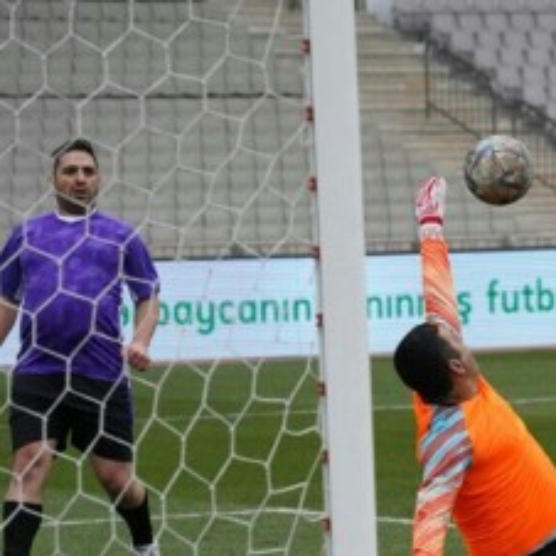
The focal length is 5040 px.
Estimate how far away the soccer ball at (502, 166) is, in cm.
1753.1
